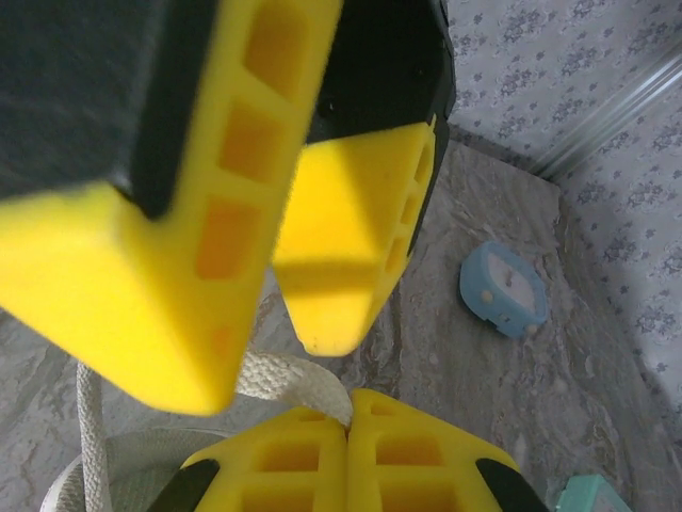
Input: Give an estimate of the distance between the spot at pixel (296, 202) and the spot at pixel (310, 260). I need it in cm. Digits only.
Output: 1.7
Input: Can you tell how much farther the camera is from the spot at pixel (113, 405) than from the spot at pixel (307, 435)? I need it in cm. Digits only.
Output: 18.3
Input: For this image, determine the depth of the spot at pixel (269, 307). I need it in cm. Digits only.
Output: 34.0
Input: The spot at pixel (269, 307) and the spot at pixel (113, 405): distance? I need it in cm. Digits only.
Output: 12.8
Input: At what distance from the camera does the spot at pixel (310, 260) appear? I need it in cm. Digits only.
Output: 11.0
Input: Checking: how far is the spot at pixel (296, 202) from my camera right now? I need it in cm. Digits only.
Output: 11.3
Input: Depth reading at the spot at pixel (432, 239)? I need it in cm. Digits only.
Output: 48.3
